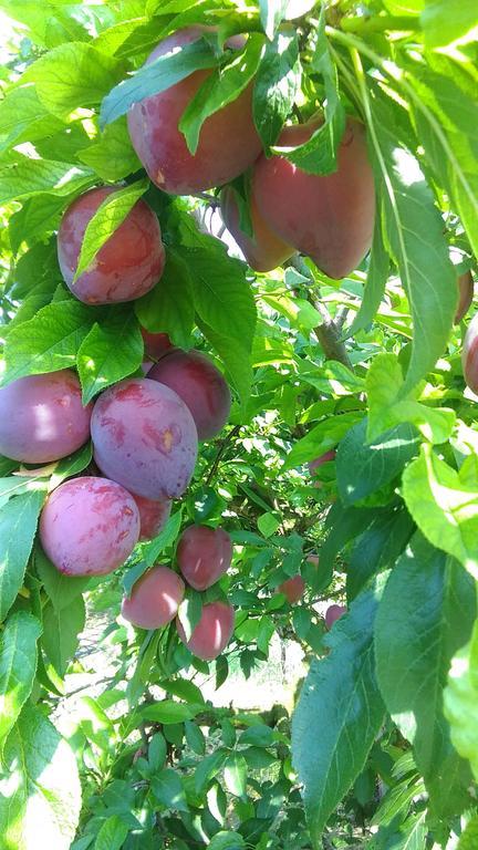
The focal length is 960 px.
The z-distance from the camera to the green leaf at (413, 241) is 35.1 cm.
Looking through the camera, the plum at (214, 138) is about 38.3 cm away.
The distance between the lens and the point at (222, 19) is 36.0 cm.
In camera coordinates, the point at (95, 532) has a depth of 42.5 cm.
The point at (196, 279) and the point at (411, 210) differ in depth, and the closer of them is the point at (411, 210).
